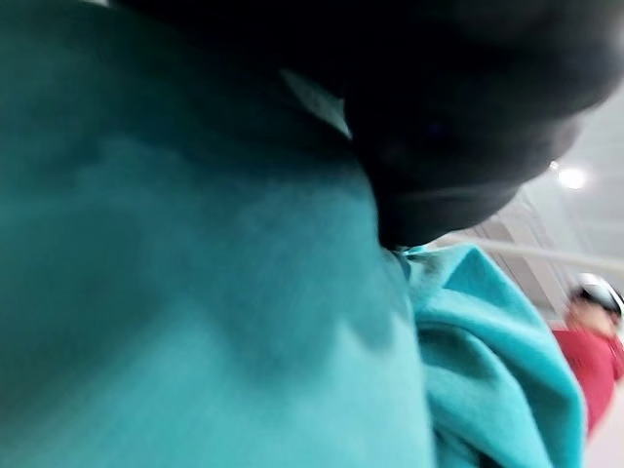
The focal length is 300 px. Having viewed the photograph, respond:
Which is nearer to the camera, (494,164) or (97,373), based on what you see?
(97,373)

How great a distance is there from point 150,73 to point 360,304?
8.0cm

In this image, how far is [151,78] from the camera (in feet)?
0.251

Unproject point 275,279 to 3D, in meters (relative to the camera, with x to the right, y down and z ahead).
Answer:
(-0.010, 0.007, 0.073)

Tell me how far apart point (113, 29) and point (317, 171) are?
0.060 metres

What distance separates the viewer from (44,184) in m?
0.060

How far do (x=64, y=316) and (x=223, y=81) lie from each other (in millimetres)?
67

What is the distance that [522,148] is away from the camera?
7.4 centimetres

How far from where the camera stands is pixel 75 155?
0.065 metres

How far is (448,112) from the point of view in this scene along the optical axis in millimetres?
69

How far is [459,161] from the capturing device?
0.258 feet

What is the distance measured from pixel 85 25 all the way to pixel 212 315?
0.250 ft

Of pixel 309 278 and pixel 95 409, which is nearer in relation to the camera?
pixel 95 409

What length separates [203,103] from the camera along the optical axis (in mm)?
80

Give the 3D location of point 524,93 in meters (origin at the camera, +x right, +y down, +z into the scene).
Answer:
(0.041, -0.032, 0.061)

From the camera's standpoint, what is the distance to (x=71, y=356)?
0.049 m

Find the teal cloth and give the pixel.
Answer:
(195, 292)
